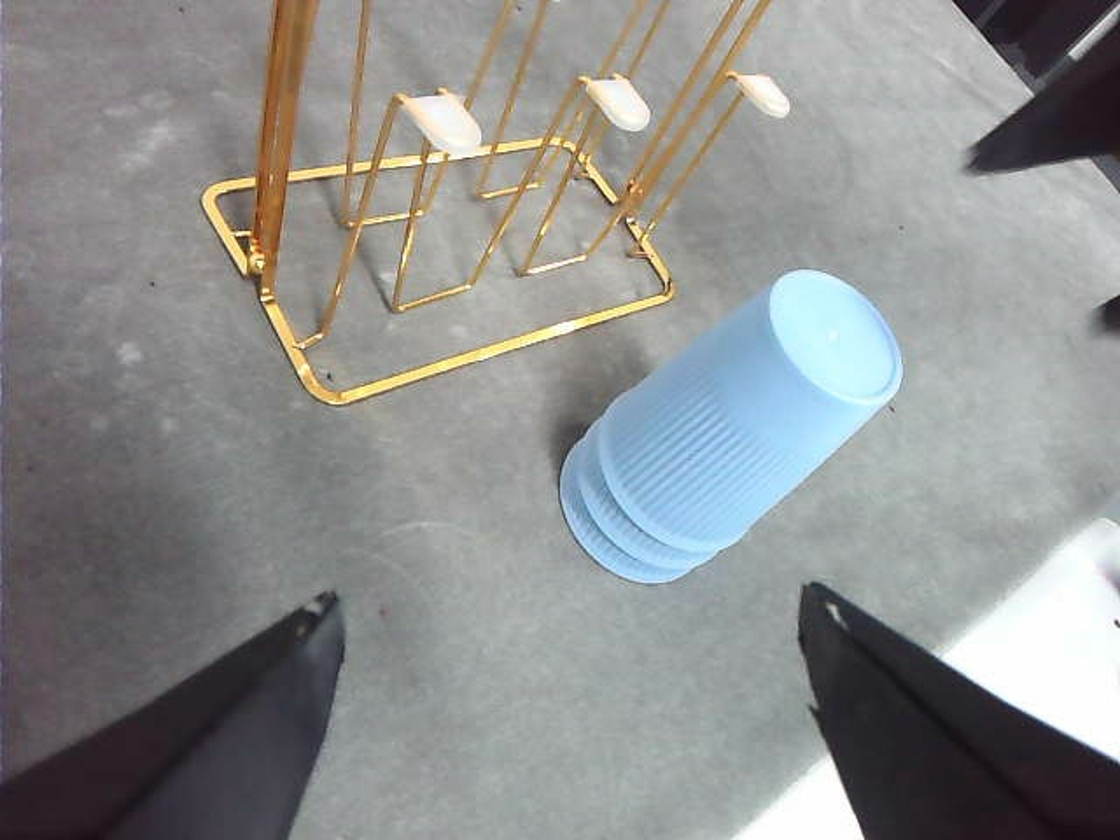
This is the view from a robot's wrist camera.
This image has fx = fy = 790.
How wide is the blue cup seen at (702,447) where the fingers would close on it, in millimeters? 69 mm
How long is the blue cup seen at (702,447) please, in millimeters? 161 mm
